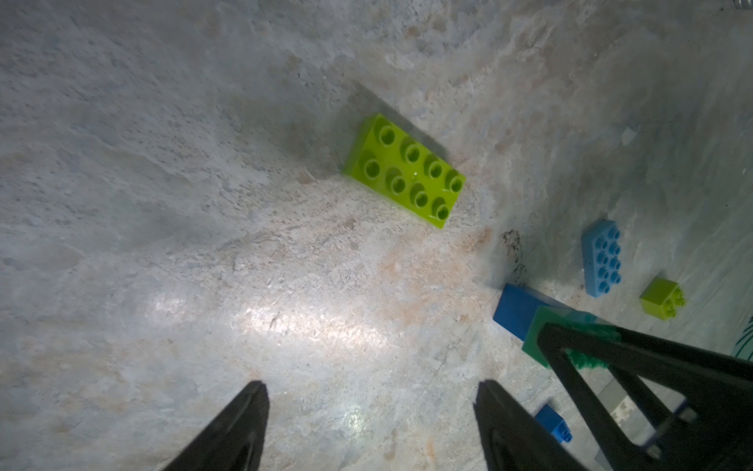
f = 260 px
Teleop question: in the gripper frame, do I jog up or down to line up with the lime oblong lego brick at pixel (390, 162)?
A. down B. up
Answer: B
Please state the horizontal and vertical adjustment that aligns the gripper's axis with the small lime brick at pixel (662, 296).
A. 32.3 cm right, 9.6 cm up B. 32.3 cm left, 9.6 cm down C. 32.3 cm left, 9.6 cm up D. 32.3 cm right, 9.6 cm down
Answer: D
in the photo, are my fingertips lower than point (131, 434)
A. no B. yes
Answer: A
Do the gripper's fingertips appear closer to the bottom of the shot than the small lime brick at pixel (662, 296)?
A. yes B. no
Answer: A
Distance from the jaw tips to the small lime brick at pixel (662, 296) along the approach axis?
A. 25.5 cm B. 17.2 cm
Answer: B
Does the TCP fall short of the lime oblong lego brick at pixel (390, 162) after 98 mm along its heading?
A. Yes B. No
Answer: B
